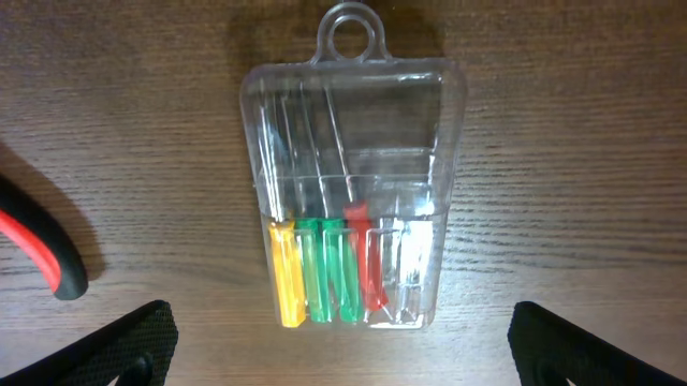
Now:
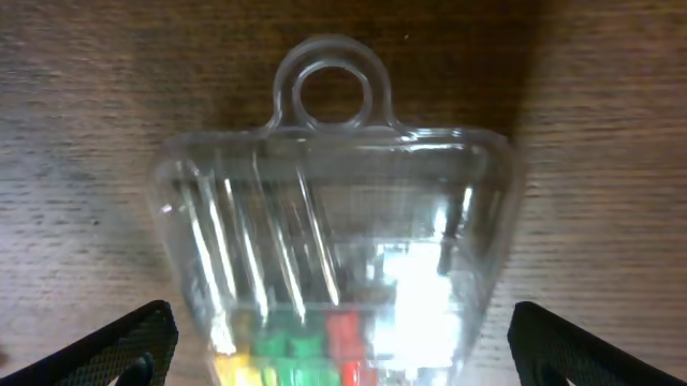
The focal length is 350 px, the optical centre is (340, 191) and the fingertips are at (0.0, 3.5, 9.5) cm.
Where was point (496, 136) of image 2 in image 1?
[455, 64]
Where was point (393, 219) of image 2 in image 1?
[388, 135]
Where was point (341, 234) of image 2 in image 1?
[354, 148]
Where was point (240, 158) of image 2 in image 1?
[293, 86]
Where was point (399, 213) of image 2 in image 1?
[395, 127]
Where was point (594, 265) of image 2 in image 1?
[536, 173]
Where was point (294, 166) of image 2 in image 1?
[325, 92]
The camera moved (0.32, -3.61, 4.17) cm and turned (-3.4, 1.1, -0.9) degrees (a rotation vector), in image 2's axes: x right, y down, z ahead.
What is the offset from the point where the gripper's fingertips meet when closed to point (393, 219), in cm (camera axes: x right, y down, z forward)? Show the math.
In image 1: (388, 135)
Lens distortion: small
With the camera's turn undone = (388, 135) rotated by (3.4, -1.1, 0.9) degrees = (383, 114)
Disparity in y = 114 - 219 = -105 px
Pixels from centre = 114 - 191 = -77 px
Depth = (focal length * move down - pixels from centre * move ahead) / disparity = (350 * (-3.61) - (-77) * 4.17) / (-105) = (-1263.5 - (-321.09)) / (-105) = -942.41 / (-105) = 9.0 cm
Right of the camera = (x - centre x) * depth / focal length = (393 - 340) * 9.0 / 350 = 1.4 cm
Down from the camera = (y - centre y) * depth / focal length = (219 - 191) * 9.0 / 350 = 0.7 cm
From the fingertips = (right, down, depth) - fingertips = (1.4, 0.7, 9.0) - (0.0, 3.5, 9.5) = (1.4, -2.8, -0.5) cm
Between the fingers? no
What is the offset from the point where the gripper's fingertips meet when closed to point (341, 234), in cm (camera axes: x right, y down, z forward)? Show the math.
In image 1: (354, 148)
Lens distortion: small
With the camera's turn undone = (354, 148) rotated by (3.4, -1.1, 0.9) degrees = (348, 127)
Disparity in y = 127 - 234 = -107 px
Pixels from centre = 127 - 191 = -64 px
Depth = (focal length * move down - pixels from centre * move ahead) / disparity = (350 * (-3.61) - (-64) * 4.17) / (-107) = (-1263.5 - (-266.88)) / (-107) = -996.62 / (-107) = 9.3 cm
Right of the camera = (x - centre x) * depth / focal length = (341 - 340) * 9.3 / 350 = 0.0 cm
Down from the camera = (y - centre y) * depth / focal length = (234 - 191) * 9.3 / 350 = 1.1 cm
From the fingertips = (right, down, depth) - fingertips = (0.0, 1.1, 9.3) - (0.0, 3.5, 9.5) = (0.0, -2.4, -0.2) cm
Between the fingers? no
